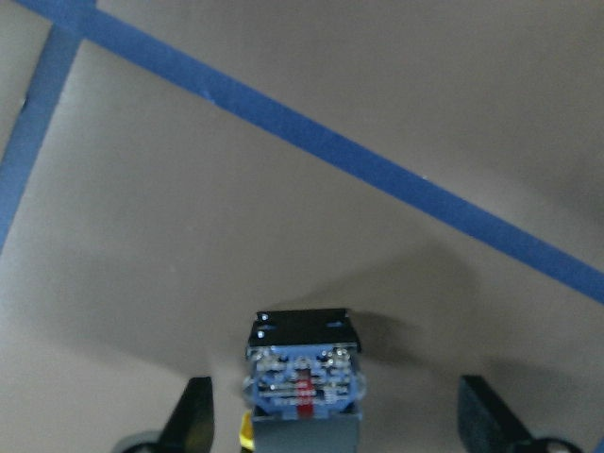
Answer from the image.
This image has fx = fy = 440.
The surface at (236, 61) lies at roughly 142 mm from the camera.
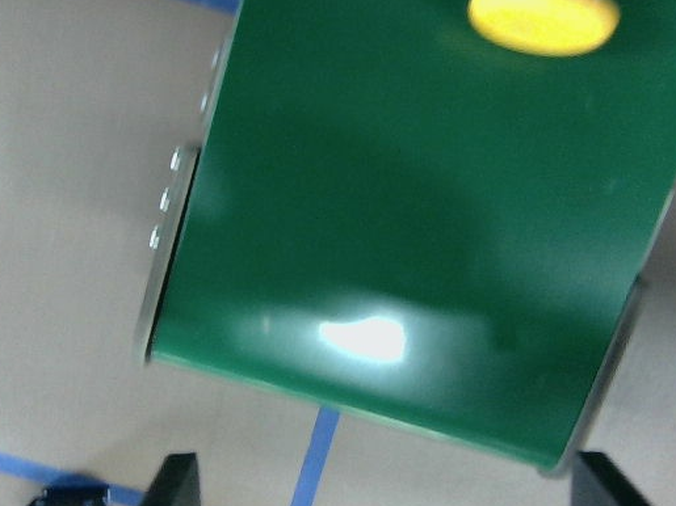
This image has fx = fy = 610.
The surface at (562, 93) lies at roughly 190 mm from the camera.
